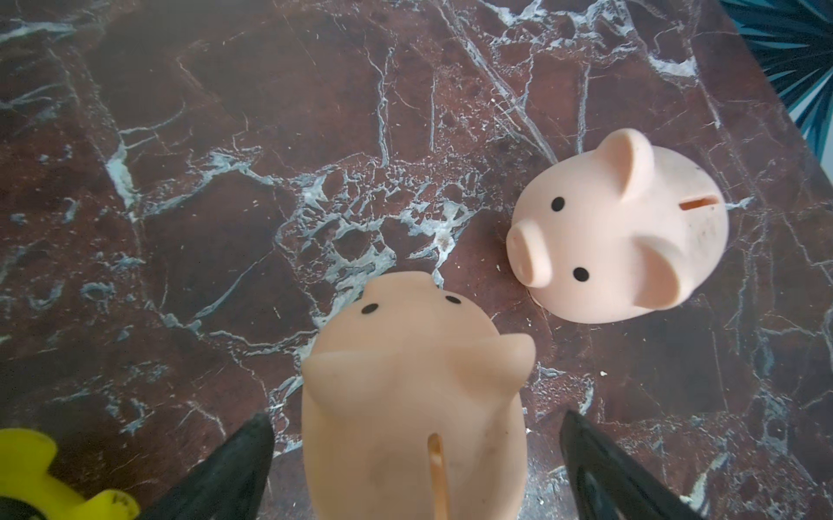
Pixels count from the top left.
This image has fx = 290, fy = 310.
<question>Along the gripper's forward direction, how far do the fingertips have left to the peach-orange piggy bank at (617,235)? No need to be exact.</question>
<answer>About 7 cm</answer>
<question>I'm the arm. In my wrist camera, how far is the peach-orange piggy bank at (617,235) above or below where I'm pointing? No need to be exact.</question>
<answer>3 cm up</answer>
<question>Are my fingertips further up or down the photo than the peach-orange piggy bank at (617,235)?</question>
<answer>Down</answer>
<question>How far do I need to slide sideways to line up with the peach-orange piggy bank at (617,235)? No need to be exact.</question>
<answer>10 cm right</answer>
